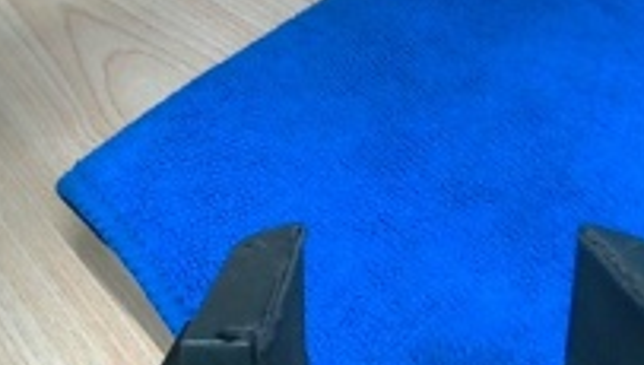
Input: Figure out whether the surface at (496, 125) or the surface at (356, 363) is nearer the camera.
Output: surface at (356, 363)
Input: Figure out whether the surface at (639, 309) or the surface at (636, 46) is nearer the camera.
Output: surface at (639, 309)
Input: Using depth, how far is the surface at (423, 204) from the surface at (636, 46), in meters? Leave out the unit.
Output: 0.080
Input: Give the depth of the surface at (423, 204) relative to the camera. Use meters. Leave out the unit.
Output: 0.170
